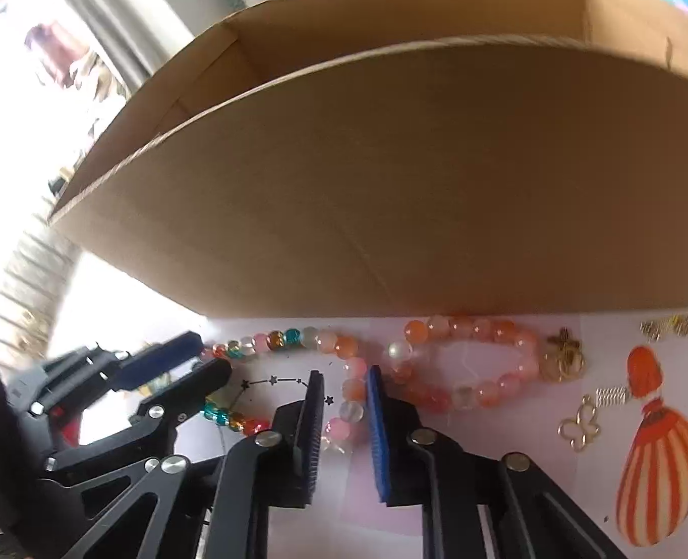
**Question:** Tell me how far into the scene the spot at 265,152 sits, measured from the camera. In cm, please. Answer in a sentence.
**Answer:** The spot at 265,152 appears at a camera distance of 6.6 cm.

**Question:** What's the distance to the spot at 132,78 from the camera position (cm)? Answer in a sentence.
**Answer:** The spot at 132,78 is at a depth of 106.7 cm.

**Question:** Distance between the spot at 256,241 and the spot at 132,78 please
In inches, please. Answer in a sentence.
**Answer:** The Euclidean distance from the spot at 256,241 to the spot at 132,78 measures 69.8 in.

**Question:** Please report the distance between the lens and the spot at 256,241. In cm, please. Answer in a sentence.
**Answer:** The camera is separated from the spot at 256,241 by 10.1 cm.

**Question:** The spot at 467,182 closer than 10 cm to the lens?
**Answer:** Yep.

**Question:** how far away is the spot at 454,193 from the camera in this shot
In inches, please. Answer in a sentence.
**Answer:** In camera coordinates, the spot at 454,193 has a depth of 2.7 in.

